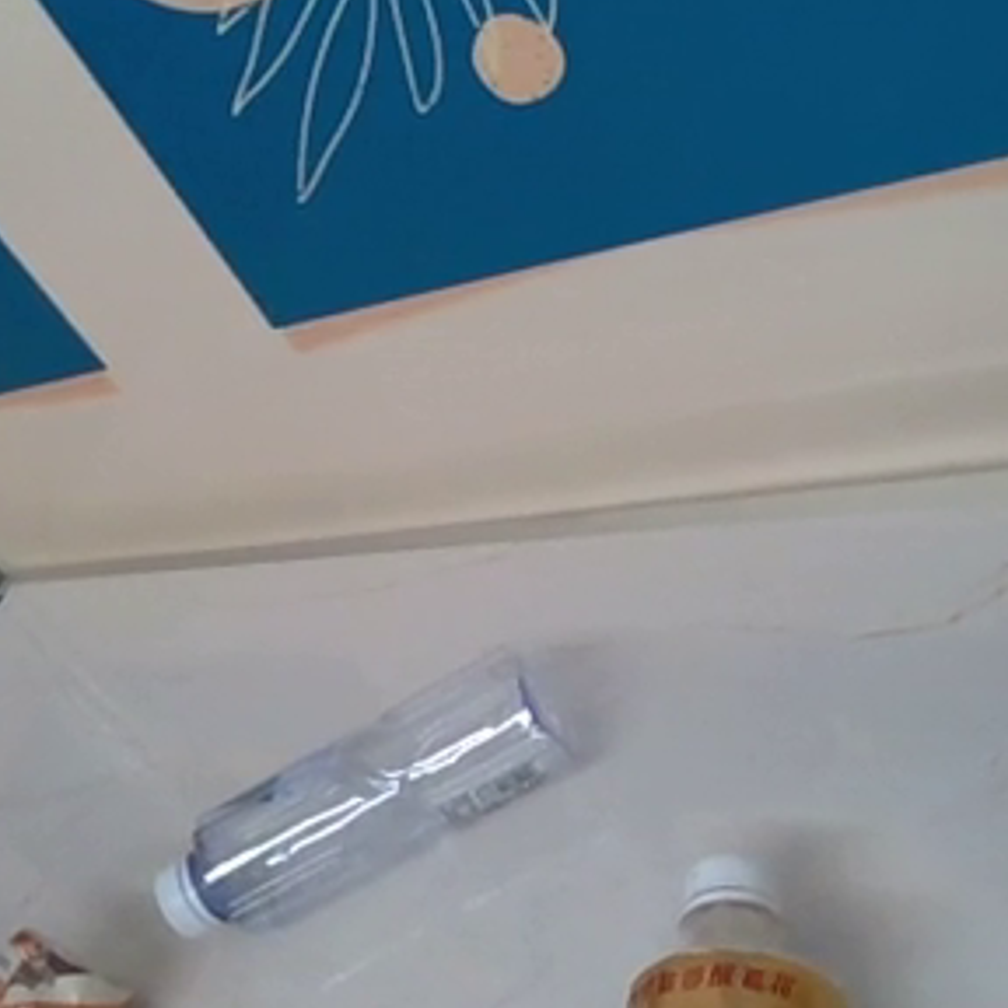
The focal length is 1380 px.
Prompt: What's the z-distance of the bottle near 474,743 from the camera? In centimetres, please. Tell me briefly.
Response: The distance between the lens and the bottle near 474,743 is 54.0 centimetres.

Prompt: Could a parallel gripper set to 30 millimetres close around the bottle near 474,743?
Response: Nope

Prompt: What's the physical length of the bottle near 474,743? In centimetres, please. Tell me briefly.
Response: The physical length of the bottle near 474,743 comes to roughly 17.8 centimetres.

